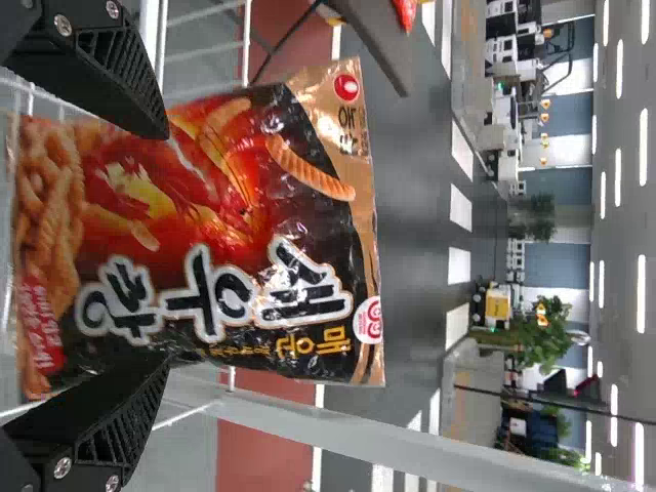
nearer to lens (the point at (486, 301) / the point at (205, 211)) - the point at (205, 211)
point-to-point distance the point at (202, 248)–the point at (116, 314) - 5.4 centimetres
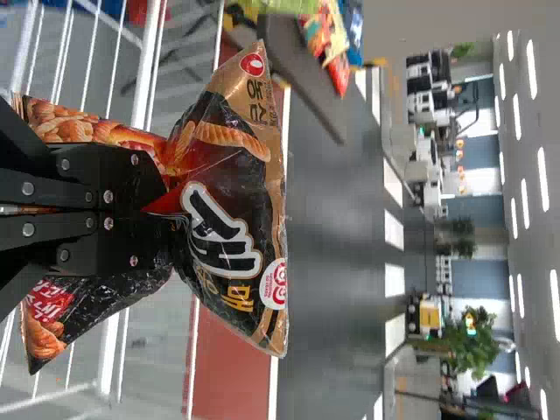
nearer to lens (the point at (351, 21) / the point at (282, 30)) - the point at (282, 30)
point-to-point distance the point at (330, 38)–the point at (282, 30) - 26.6 centimetres
